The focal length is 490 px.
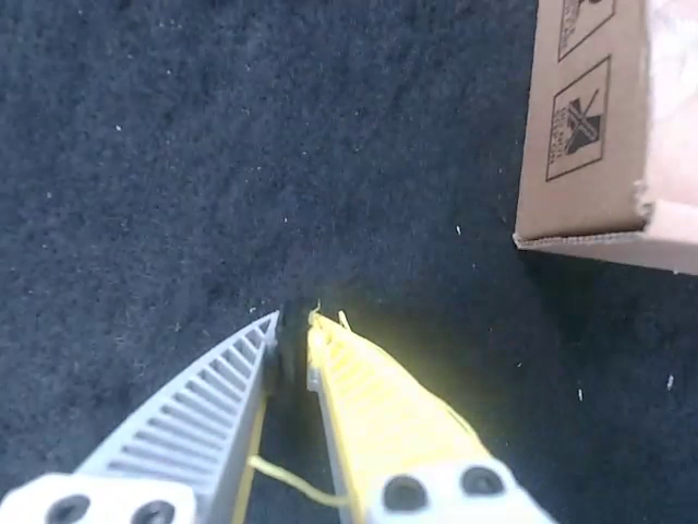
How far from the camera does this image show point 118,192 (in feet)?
0.441

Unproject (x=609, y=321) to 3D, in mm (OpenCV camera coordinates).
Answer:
(79, 19, 145)

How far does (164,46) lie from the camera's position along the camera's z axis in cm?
13.8

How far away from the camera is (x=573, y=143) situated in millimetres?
117

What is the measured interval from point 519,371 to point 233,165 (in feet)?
0.322

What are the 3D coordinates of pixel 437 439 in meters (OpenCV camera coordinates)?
(0.017, 0.031, 0.085)

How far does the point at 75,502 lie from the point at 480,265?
111 mm

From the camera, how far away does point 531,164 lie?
0.454ft

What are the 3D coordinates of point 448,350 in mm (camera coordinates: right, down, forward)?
(31, 26, 136)

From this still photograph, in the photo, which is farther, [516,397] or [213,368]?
[516,397]

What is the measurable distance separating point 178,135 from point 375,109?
0.056m

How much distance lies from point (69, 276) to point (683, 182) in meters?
0.142

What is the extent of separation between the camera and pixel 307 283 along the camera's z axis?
138mm

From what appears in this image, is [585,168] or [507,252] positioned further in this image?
[507,252]

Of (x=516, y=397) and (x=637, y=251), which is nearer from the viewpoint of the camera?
(x=637, y=251)

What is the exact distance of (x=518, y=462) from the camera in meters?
0.136

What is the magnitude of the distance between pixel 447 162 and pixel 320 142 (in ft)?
0.122

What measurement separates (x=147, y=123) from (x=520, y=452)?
0.136 m

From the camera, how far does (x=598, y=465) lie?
13.8cm

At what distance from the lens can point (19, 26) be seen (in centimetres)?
13.4

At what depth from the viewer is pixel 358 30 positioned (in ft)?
0.470
